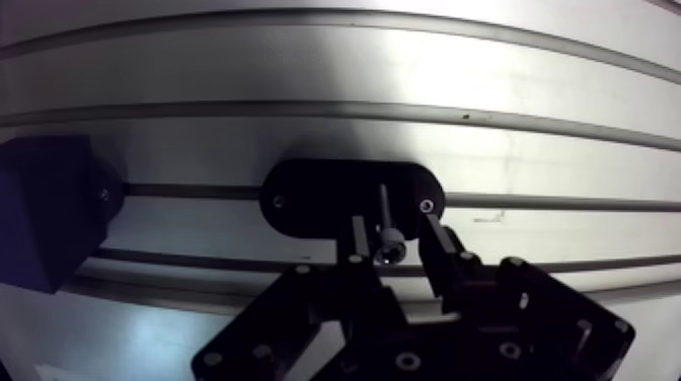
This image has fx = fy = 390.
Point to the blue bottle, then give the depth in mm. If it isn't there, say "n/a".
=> n/a
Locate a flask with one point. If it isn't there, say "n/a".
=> n/a
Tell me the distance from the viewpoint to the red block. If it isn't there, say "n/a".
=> n/a
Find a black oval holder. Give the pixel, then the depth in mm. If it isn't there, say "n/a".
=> (313, 198), 213 millimeters
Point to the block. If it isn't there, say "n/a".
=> (47, 223)
